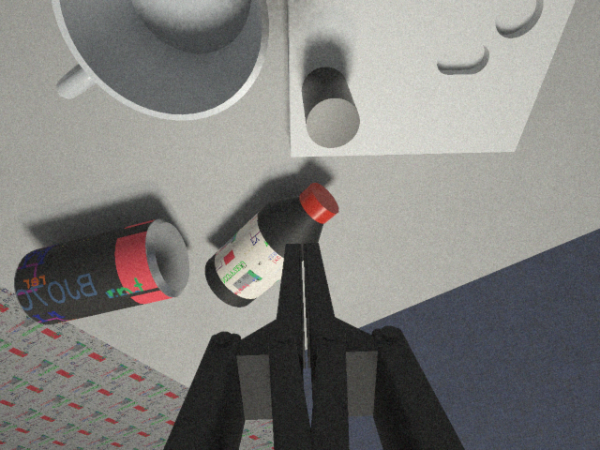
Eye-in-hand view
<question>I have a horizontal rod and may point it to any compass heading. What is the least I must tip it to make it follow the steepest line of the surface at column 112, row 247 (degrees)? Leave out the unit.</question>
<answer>72</answer>
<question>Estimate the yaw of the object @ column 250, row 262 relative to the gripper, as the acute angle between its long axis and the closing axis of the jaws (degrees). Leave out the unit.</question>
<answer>46</answer>
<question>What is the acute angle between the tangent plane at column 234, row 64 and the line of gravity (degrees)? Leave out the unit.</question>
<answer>6</answer>
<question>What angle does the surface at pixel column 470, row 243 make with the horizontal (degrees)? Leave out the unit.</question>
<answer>0</answer>
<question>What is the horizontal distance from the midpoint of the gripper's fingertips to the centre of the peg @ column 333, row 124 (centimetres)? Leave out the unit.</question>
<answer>2.7</answer>
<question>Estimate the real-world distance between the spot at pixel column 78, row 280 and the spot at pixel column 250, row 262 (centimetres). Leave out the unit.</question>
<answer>13.2</answer>
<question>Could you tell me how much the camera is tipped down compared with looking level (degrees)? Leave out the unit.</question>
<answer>49</answer>
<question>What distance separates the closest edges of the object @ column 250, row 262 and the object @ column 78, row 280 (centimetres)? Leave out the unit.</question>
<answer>1.6</answer>
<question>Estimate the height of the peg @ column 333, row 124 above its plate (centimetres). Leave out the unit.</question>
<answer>4.7</answer>
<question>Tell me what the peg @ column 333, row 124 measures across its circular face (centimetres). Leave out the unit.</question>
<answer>2.9</answer>
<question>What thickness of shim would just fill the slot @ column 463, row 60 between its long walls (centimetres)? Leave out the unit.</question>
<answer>1.8</answer>
